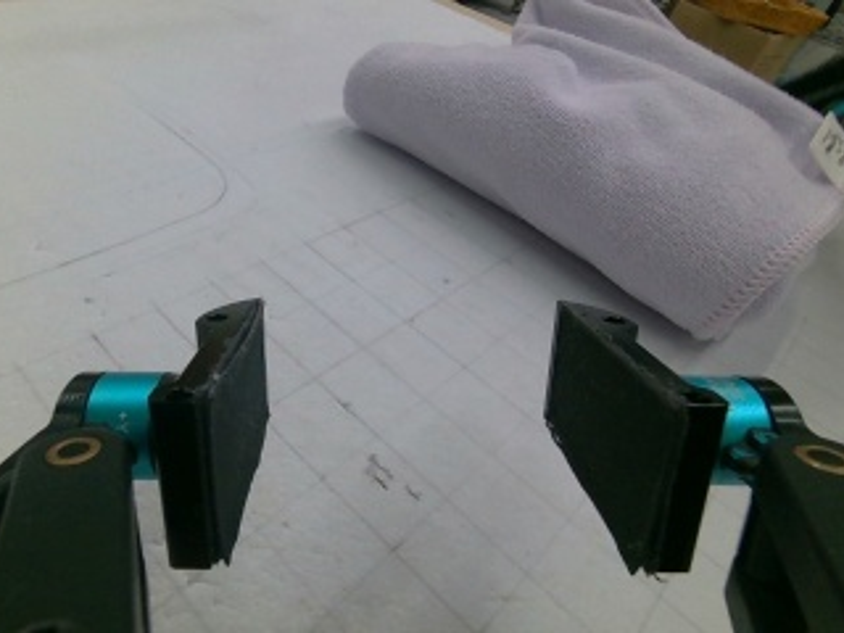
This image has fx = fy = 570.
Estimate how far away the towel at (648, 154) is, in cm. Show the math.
Real size ≈ 14.9 cm
Edge pixels: (473, 45), (808, 254)
Size in pixels = √((808 − 473)² + (254 − 45)²) = 395 px
Depth = focal length × real size ÷ size in pixels = 570 × 14.9 ÷ 395 = 21.5 cm
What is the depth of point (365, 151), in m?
0.264
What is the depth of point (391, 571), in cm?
12.4
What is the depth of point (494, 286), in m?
0.206
